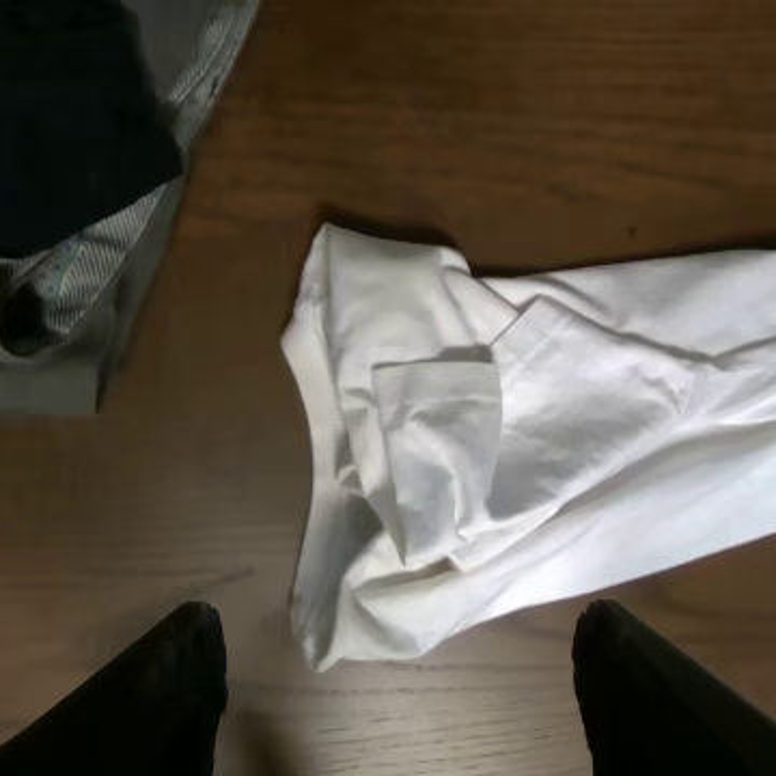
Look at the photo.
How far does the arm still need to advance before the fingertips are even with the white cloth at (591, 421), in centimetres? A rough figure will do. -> about 25 centimeters
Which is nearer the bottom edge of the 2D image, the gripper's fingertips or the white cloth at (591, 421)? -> the gripper's fingertips
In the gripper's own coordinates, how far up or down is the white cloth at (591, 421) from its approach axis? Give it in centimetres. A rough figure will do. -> down 10 centimeters
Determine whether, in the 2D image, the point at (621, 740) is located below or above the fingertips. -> below
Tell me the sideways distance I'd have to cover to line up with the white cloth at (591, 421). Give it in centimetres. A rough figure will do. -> right 10 centimeters
